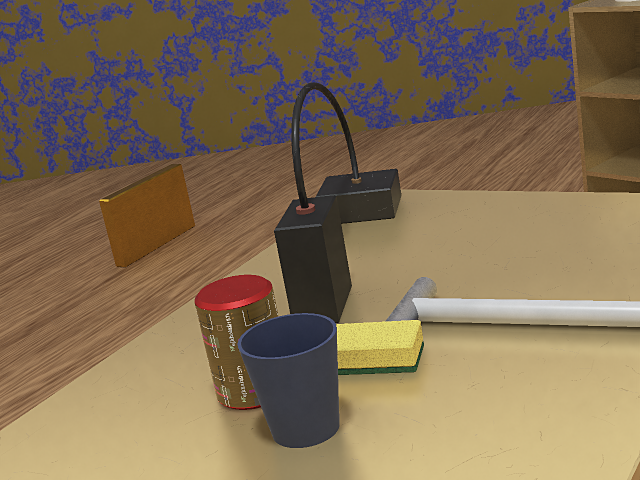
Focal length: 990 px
distance camera the can at pixel column 226, row 325
A) 70.2 in
B) 35.2 in
B) 35.2 in
Where along the depth axis is the hammer at pixel column 512, row 310, counting from the camera?
A) 65.9 in
B) 38.7 in
C) 22.8 in
D) 13.4 in
B) 38.7 in
Depth of the sponge at pixel column 379, row 347 from the viewer?
A) 17.3 in
B) 37.0 in
B) 37.0 in
Which is nearer to the camera, would you say: the cup at pixel column 295, row 379 or the spot at column 541, row 256?
A) the cup at pixel column 295, row 379
B) the spot at column 541, row 256
A) the cup at pixel column 295, row 379
how far away is the spot at column 175, row 220 from the camera in this shot
A) 133.7 in
B) 86.7 in
C) 56.2 in
A) 133.7 in
Guess how far the spot at column 284, row 302 is from the lens.
A) 289.4 in
B) 84.2 in
C) 156.1 in
D) 45.4 in
D) 45.4 in
In this picture, how far from the camera is the spot at column 493, row 253?
A) 85.7 in
B) 46.6 in
B) 46.6 in
